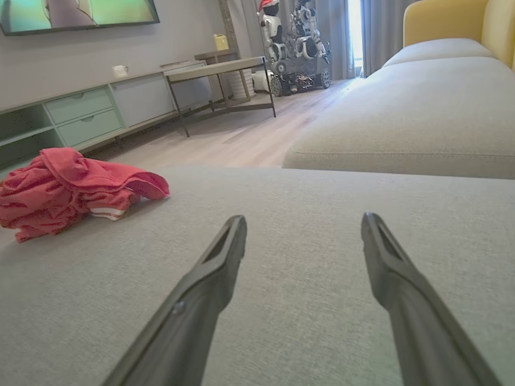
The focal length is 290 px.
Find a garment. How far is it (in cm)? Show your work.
Location: (71, 185)
Edges: (69, 147), (85, 215)
Span in the image = √((85 − 69)² + (215 − 147)²) = 70 px
True span ≈ 8.7 cm
Depth = focal length × true span / span in the image = 290 × 8.7 / 70 = 36.0 cm
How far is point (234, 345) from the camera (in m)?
0.170
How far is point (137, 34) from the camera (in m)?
2.440
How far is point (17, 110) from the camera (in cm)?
161.6
